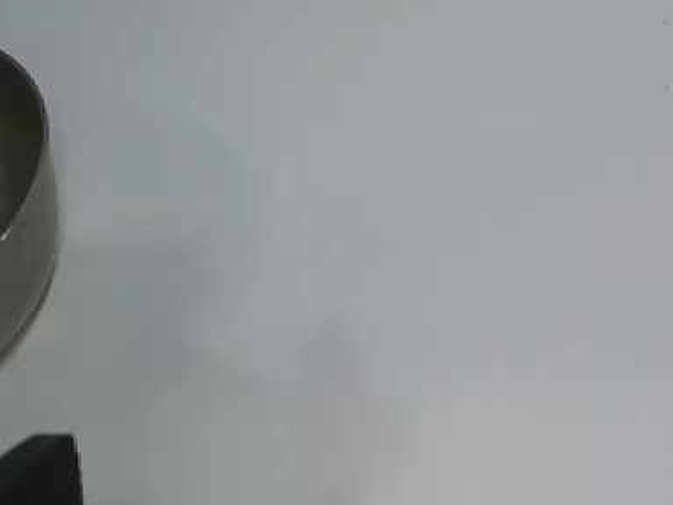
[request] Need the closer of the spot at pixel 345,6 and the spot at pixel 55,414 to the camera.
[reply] the spot at pixel 55,414
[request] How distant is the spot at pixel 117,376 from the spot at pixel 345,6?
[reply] 28.6 centimetres
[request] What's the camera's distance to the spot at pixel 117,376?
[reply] 40.1 centimetres
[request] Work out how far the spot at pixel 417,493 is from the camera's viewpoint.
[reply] 35.2 centimetres
